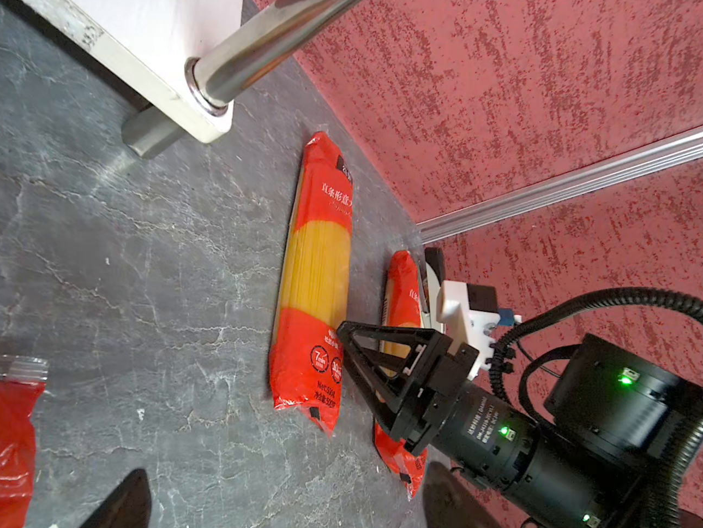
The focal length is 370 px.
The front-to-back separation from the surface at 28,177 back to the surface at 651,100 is 47.7 centimetres.
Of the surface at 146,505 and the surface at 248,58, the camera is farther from the surface at 248,58.
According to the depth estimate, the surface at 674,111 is 65.9 centimetres from the camera.
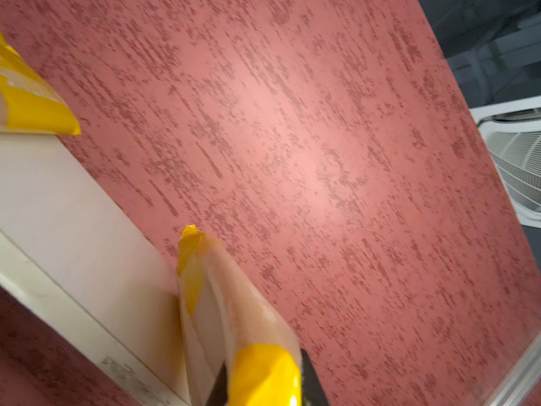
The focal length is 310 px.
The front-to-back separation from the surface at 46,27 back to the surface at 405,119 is 17.1 centimetres.
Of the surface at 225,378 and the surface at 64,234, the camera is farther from the surface at 64,234.
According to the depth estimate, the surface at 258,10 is 47.1 centimetres from the camera.
